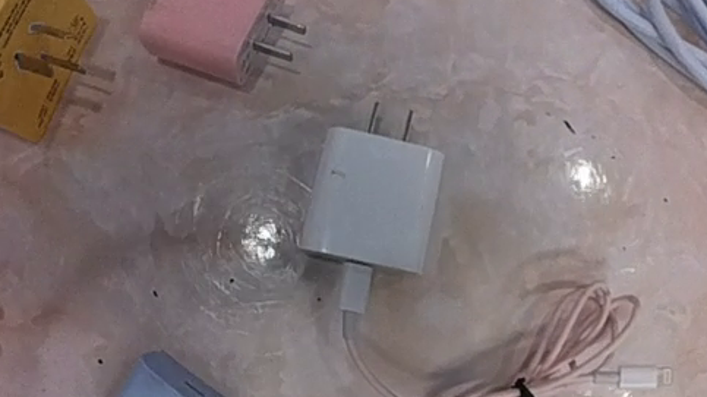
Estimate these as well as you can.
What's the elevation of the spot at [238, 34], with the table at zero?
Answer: Its height is 1.0 inches.
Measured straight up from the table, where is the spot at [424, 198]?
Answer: Its height is 1.0 inches.
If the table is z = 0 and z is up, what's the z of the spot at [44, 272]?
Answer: Its height is 0.0 inches.
